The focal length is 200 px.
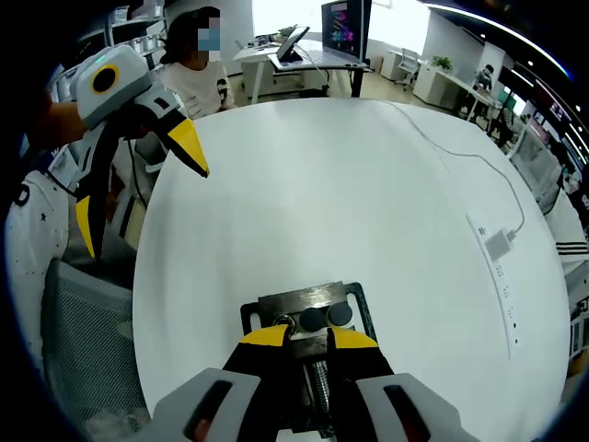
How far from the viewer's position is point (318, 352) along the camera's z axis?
14.3 centimetres

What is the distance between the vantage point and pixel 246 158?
323mm

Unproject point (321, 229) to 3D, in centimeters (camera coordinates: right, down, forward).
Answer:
(2.3, -0.5, 25.2)

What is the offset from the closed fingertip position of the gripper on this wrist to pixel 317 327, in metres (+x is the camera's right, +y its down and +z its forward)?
(0.007, 0.009, 0.010)

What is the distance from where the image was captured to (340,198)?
0.913 ft

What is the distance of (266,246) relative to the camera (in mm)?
240

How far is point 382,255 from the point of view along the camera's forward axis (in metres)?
0.236

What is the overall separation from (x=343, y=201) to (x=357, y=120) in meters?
0.267

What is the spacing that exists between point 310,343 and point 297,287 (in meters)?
0.078

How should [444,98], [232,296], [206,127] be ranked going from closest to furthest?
1. [232,296]
2. [206,127]
3. [444,98]

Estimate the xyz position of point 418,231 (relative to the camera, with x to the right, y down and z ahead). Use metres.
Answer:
(0.169, -0.003, 0.254)

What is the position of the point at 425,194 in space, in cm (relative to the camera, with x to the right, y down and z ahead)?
(21.3, -6.8, 29.0)

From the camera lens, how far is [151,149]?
61.0cm

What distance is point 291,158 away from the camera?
1.052ft

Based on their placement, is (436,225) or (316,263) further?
(436,225)

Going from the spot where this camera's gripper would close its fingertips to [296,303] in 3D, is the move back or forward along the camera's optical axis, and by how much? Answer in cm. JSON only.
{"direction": "forward", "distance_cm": 3.8}

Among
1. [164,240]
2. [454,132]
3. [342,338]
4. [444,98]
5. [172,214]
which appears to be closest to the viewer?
[342,338]

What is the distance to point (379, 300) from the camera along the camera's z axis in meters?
0.207

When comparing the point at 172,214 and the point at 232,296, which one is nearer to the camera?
the point at 232,296

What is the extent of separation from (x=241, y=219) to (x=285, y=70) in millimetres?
441

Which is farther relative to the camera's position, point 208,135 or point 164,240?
point 208,135

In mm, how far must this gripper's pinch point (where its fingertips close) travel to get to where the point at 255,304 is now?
95

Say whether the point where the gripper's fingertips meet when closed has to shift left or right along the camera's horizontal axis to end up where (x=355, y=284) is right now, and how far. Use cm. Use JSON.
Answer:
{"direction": "right", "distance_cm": 5.5}

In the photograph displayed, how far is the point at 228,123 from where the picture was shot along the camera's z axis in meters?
0.393

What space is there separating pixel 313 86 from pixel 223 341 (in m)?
2.760

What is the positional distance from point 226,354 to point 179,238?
17.3 centimetres

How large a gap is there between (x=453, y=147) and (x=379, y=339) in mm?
525
